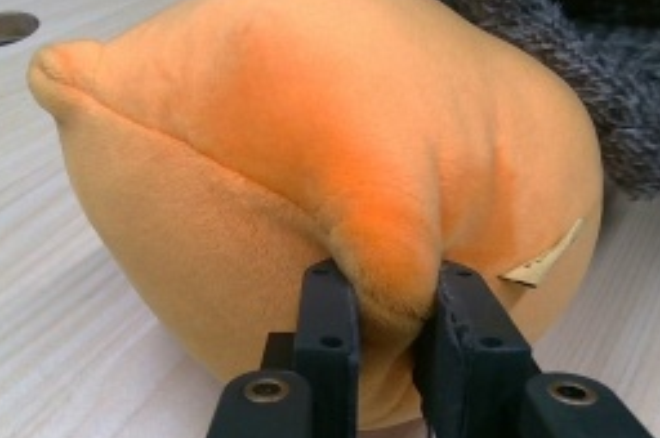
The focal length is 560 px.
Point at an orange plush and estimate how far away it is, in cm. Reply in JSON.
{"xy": [305, 124], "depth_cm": 9.5}
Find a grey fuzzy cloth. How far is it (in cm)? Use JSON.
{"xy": [635, 29], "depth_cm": 16.2}
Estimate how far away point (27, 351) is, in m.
0.179
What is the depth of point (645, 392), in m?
0.170
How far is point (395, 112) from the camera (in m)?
0.109
